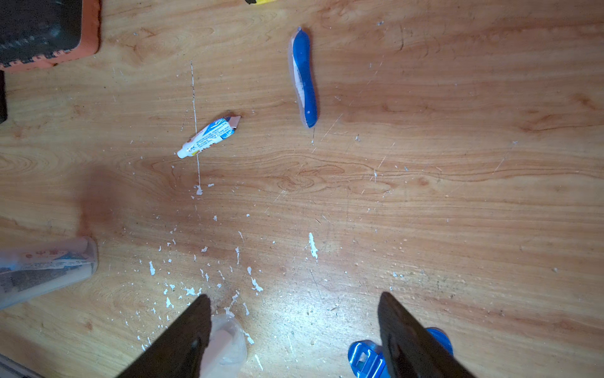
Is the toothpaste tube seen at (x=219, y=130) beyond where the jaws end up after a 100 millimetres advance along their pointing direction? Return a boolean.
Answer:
true
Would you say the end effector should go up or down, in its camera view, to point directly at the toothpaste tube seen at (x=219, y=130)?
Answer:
up
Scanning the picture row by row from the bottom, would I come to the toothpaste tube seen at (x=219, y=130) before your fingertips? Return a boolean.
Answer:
false
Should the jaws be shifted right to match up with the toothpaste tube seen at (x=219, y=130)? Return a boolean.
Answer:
false
